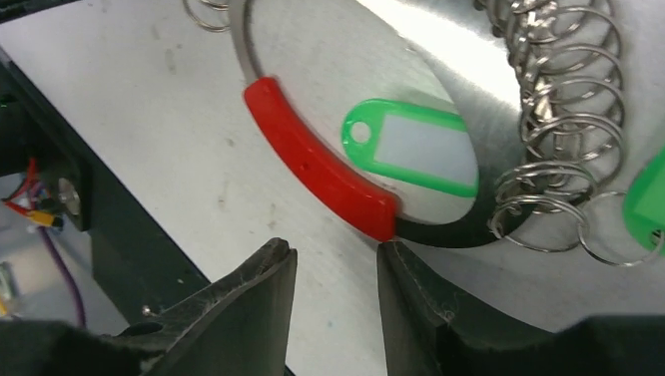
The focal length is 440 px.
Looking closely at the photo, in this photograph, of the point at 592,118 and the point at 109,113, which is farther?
the point at 109,113

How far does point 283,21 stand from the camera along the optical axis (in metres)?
0.16

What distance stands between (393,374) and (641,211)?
0.07m

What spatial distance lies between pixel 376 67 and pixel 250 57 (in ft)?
0.20

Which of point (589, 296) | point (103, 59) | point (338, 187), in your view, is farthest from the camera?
point (103, 59)

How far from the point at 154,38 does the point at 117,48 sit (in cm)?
4.0

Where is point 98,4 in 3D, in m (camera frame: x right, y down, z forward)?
(-0.127, -0.100, 0.238)

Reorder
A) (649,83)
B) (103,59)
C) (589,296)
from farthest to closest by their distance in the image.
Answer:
(103,59)
(589,296)
(649,83)

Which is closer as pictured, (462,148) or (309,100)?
(462,148)

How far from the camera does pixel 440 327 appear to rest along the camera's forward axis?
0.07 m

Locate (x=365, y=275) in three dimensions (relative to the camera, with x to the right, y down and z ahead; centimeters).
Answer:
(1.3, 3.4, 16.8)

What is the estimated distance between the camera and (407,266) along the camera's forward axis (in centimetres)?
10.9

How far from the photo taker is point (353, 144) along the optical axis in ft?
0.47

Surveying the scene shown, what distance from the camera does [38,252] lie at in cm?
49.1

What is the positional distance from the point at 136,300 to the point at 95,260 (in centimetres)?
6.7

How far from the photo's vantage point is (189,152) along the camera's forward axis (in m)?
0.22

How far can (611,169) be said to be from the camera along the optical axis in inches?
4.02

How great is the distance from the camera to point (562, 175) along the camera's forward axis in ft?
0.36

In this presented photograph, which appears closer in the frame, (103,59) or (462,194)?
(462,194)

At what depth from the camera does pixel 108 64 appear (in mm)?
251

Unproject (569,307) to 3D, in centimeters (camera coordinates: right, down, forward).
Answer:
(6.7, 3.4, 11.9)

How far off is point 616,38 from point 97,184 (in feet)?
1.06

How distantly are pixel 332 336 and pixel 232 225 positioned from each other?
74 mm
